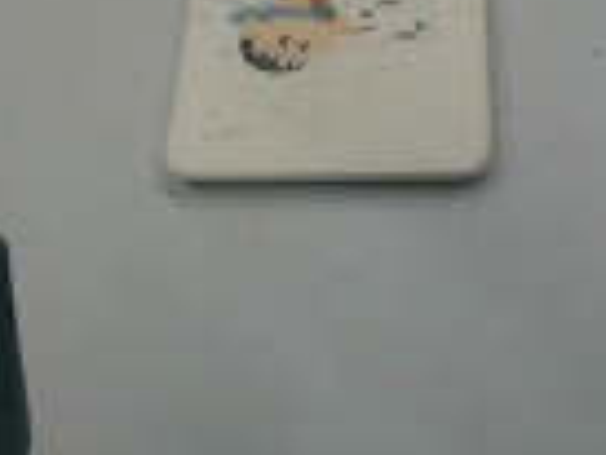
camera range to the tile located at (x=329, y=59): 18.0 cm
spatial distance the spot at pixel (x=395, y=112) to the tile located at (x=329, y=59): 1.7 cm
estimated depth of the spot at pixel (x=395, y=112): 17.3 cm
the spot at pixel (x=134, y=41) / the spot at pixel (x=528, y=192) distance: 8.4 cm
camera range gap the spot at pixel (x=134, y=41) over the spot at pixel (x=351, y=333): 3.6 cm
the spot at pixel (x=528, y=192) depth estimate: 16.7 cm
